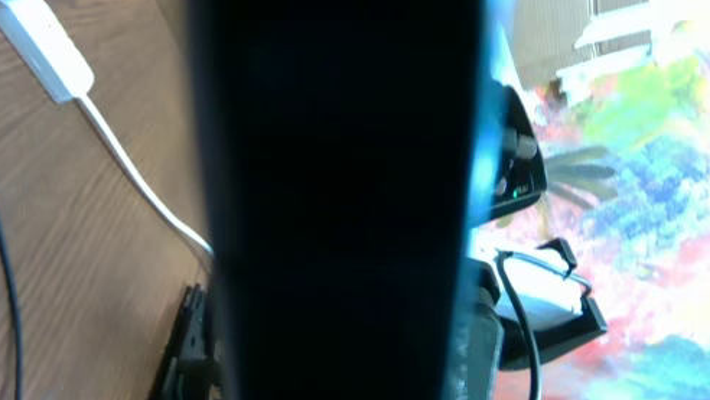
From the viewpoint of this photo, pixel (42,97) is 46 centimeters away.
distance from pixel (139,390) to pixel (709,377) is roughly 169 centimeters
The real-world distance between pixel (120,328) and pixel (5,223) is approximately 16 centimeters.
